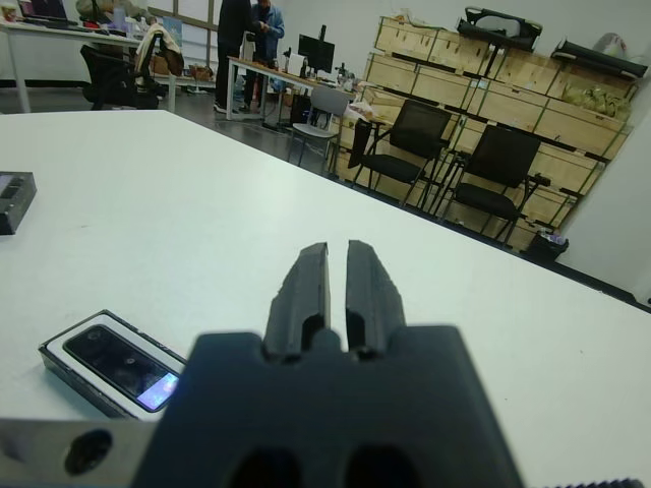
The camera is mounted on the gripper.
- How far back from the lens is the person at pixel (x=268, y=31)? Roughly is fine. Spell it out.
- three hundred twenty-two centimetres
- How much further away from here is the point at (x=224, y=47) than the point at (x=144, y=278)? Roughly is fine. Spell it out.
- three hundred five centimetres
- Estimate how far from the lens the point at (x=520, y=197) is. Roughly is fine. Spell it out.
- two hundred thirty centimetres
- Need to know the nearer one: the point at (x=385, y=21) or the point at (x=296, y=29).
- the point at (x=385, y=21)
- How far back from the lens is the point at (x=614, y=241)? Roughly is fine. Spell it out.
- two hundred thirteen centimetres
